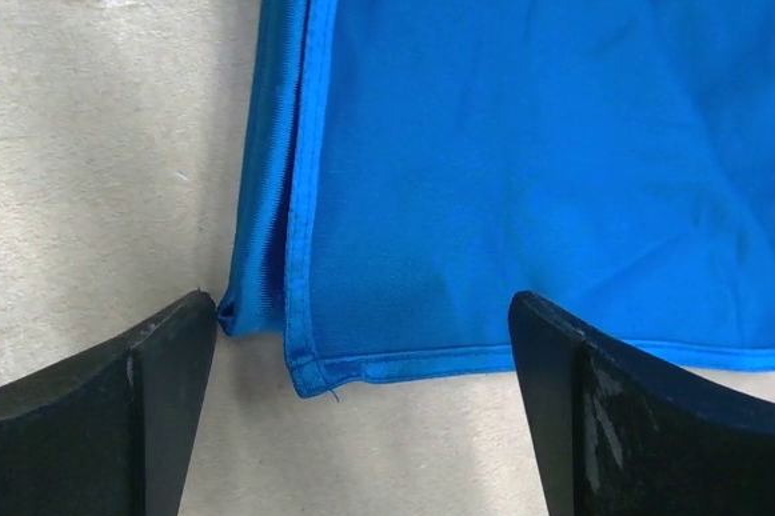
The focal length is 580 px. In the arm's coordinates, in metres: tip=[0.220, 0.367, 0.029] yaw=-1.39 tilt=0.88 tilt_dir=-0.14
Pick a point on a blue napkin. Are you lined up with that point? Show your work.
Blue napkin: at (551, 94)
Going straight down, the gripper lands at: (345, 294)
Error right in the image ~ 0.068 m
Error up in the image ~ 0.060 m
Image right, in the arm's axes = (cos(yaw), sin(yaw)) = (cos(-1.39), sin(-1.39)) = (0.180, -0.984)
Image up, in the arm's axes = (-sin(yaw), cos(yaw)) = (0.984, 0.180)
Move = error right * image right + error up * image up = 0.068 * (0.180, -0.984) + 0.060 * (0.984, 0.180) = (0.071, -0.056) m
New position = tip + move = (0.220, 0.367) + (0.071, -0.056) = (0.291, 0.311) m
Distance to move = sqrt(0.071**2 + (-0.056)**2) = 0.090 m
Lined up (within 0.02 m)? 0.090 >= 0.02, so no
